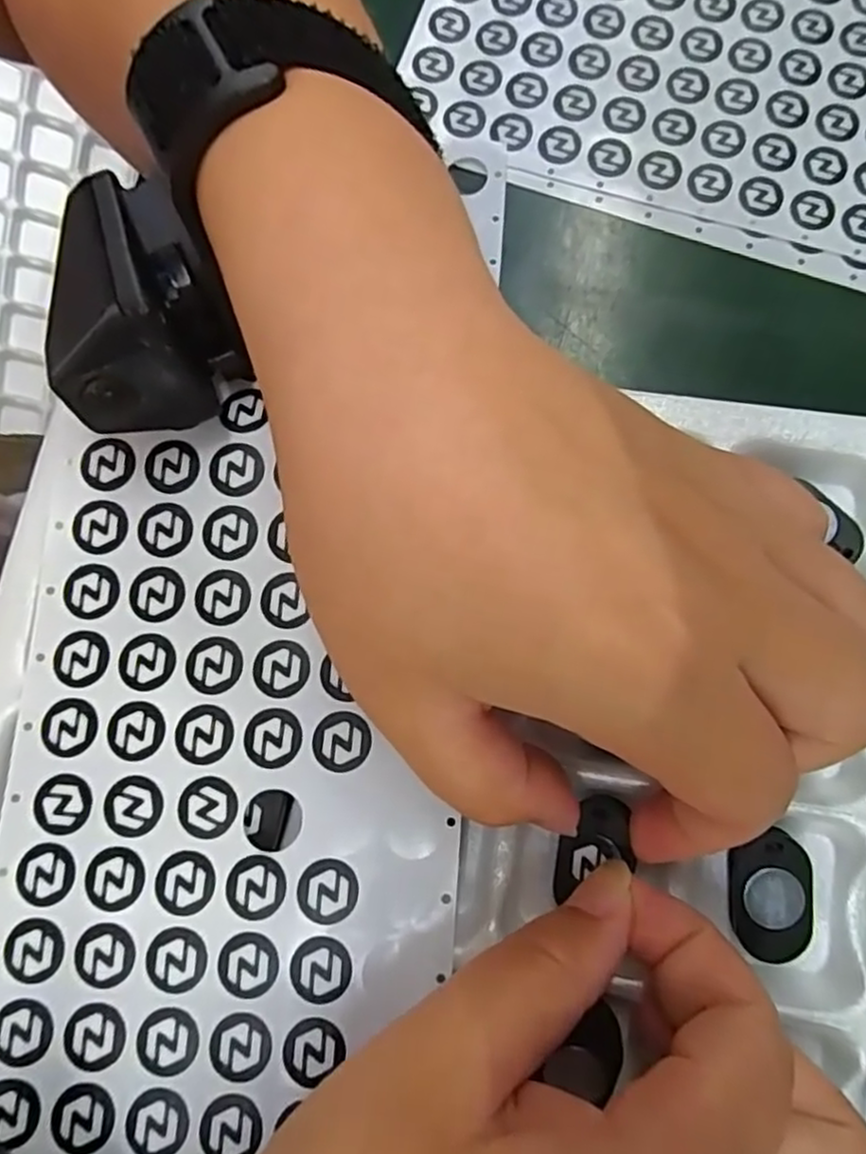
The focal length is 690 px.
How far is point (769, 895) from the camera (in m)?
0.155
